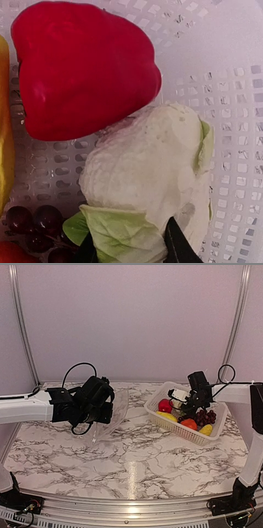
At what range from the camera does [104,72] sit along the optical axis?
0.08 meters

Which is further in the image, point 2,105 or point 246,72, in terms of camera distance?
point 246,72

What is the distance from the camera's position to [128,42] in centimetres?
8.6

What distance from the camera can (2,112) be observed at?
78 mm

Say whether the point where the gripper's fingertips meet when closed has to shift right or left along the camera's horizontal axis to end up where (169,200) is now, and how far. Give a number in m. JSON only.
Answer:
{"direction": "right", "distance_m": 0.017}

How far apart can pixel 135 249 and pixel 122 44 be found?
0.298ft

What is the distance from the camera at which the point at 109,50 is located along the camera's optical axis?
0.08 meters

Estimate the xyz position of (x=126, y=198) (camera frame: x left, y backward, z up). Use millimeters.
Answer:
(2, -71, -26)

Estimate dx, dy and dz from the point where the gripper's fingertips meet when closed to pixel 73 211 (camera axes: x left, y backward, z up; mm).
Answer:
(44, -40, -11)

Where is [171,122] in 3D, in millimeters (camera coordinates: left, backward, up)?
(-19, -86, 4)

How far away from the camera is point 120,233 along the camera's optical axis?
6.5 centimetres

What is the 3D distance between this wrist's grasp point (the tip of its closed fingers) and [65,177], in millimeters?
64

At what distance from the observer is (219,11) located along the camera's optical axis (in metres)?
0.12

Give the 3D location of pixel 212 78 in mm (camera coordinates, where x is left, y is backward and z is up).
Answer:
(-70, -148, 45)

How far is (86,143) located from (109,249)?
0.293ft

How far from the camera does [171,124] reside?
3.39 inches

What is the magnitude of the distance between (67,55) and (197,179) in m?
0.09

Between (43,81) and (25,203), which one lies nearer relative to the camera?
(43,81)

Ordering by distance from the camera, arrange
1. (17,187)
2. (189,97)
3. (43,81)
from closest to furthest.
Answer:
(43,81)
(17,187)
(189,97)

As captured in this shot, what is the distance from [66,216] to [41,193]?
0.03 meters

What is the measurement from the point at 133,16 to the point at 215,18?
80 millimetres

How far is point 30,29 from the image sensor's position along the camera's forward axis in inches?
2.64

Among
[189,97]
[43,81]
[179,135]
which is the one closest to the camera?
[43,81]

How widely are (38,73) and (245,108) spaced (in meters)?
0.15

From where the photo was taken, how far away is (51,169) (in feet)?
0.42

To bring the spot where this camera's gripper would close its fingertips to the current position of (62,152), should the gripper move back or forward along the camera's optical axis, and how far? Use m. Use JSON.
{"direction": "forward", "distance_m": 0.038}

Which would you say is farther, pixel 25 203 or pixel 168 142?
pixel 25 203
